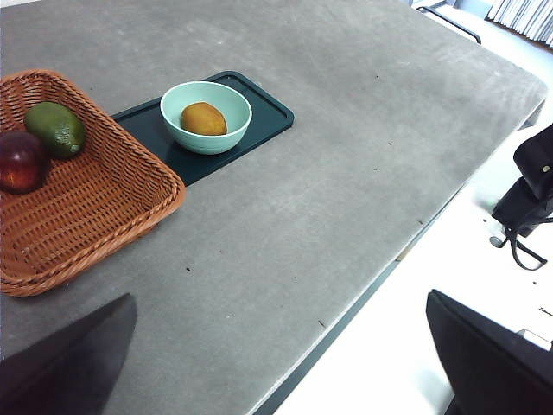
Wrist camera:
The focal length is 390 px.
- Depth order question: does the surface at (x=454, y=54) come after the surface at (x=524, y=161) going away from the camera?
= yes
- What's farther from the viewpoint: the surface at (x=151, y=117) or the surface at (x=130, y=169)?
= surface at (x=151, y=117)
- Say the depth of the surface at (x=467, y=252). Give it in metres. Roughly is fine.
= 0.52
